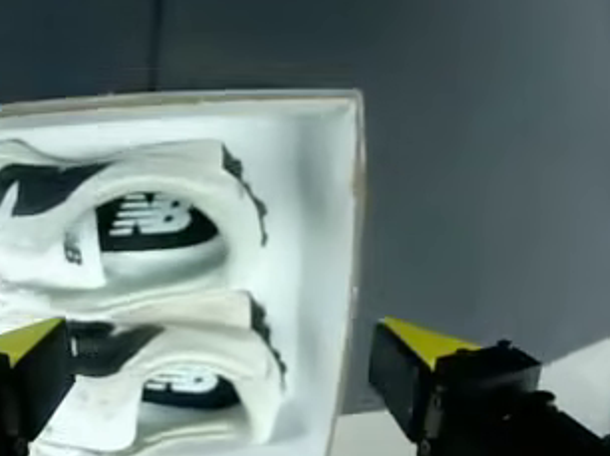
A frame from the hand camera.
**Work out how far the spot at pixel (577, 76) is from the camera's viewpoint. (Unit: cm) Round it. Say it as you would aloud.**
Forty centimetres.

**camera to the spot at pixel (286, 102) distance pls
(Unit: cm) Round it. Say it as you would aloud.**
Twenty-one centimetres.

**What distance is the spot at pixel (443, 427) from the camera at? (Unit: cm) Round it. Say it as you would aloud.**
Eight centimetres.

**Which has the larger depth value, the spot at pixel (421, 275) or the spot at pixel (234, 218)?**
The spot at pixel (421, 275).

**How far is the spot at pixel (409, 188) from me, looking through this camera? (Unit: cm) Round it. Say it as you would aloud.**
Thirty-six centimetres.

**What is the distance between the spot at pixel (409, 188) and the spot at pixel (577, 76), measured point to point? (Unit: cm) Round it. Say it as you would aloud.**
Twenty-seven centimetres.

